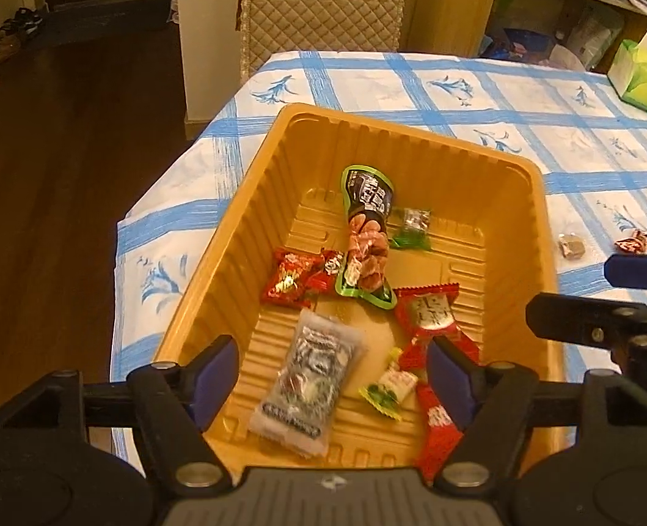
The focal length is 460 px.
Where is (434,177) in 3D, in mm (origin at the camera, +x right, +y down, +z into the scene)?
(87, -67, 349)

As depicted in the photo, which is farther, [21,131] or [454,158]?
[21,131]

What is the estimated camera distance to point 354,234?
312mm

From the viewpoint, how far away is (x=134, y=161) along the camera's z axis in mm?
1434

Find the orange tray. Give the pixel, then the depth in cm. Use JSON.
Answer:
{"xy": [247, 205], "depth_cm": 27.6}

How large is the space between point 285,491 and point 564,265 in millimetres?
364

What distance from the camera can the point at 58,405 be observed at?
0.081 m

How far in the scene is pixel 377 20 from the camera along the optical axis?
1051mm

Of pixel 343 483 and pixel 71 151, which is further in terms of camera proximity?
pixel 71 151

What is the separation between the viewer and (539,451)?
196mm

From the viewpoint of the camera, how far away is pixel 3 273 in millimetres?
1116

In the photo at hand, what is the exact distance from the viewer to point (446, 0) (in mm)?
1052

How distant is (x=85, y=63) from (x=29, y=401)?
2272 mm

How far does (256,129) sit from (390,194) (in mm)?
155

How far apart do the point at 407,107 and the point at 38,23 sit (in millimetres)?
2647

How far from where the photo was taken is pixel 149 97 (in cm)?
166.1

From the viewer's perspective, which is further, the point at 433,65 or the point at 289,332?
the point at 433,65

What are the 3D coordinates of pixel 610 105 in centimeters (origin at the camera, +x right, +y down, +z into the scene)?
(43.0, -22.9, 55.4)
